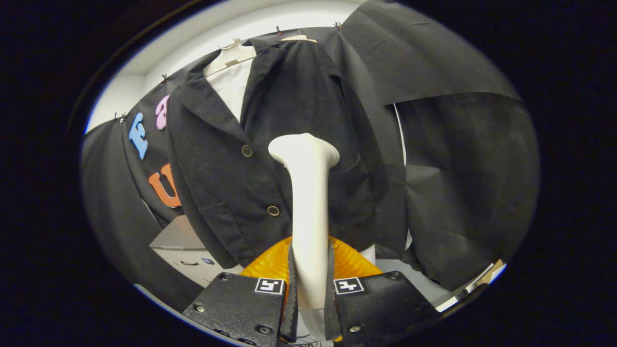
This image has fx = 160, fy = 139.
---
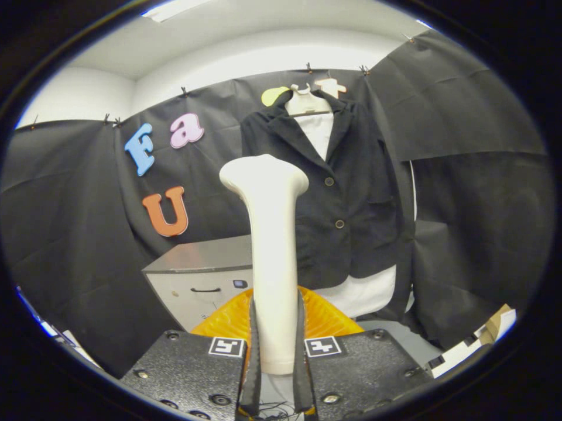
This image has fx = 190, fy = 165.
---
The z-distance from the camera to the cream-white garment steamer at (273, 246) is 0.127 m.
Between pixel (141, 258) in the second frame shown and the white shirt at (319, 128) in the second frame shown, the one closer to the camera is the white shirt at (319, 128) in the second frame shown.
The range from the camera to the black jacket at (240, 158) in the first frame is 0.257 m.
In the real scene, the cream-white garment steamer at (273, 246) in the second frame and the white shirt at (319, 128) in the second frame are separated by 0.489 m, point to point.
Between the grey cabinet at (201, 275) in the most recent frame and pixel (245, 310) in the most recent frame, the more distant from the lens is the grey cabinet at (201, 275) in the most recent frame.
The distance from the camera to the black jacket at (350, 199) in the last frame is 0.500 m.
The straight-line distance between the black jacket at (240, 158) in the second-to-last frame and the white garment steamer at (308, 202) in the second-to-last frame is 0.189 m.
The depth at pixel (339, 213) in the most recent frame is 0.495 m.
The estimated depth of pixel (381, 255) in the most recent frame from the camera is 0.496 m.
